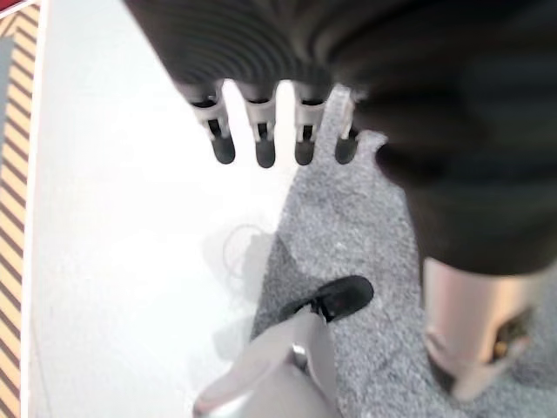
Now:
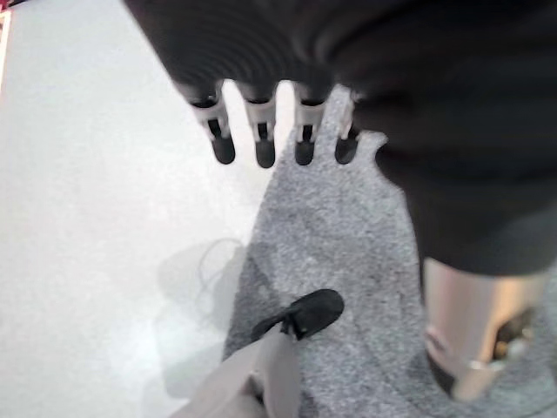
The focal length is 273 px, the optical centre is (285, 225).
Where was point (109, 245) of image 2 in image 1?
[146, 224]
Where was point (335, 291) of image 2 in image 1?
[365, 278]
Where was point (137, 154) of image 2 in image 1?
[173, 137]
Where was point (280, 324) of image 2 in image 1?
[309, 306]
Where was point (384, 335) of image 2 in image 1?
[414, 325]
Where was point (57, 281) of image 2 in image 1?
[99, 256]
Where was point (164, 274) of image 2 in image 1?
[196, 254]
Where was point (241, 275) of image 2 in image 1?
[270, 257]
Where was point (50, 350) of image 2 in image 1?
[92, 319]
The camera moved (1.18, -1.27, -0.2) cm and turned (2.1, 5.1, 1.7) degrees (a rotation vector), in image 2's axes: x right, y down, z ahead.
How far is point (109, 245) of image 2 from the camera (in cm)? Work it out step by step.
In image 1: (146, 224)
Lens distortion: small
Without the rotation = (146, 224) rotated by (-2.1, -5.1, -1.7) degrees = (114, 239)
Parallax in y = 239 - 245 = -6 px, too small to triangulate
Depth by eye ≈ 62.5 cm
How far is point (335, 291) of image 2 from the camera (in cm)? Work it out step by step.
In image 1: (365, 278)
Lens distortion: small
Without the rotation = (365, 278) rotated by (-2.1, -5.1, -1.7) degrees = (341, 285)
Parallax in x = 341 - 335 = 6 px, too small to triangulate
Depth by eye ≈ 58.2 cm
